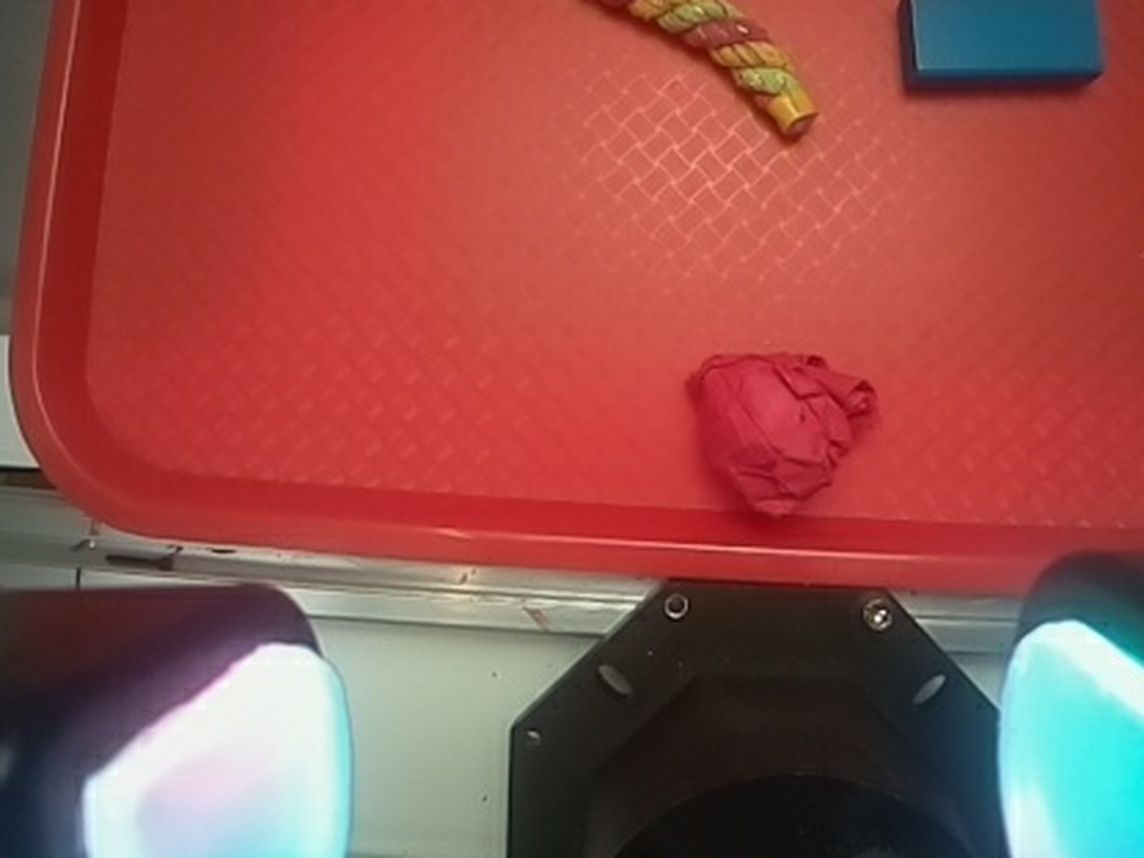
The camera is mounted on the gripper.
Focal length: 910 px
the red ball grip opening (m) = 0.046
camera depth of the red ball (m) = 0.254
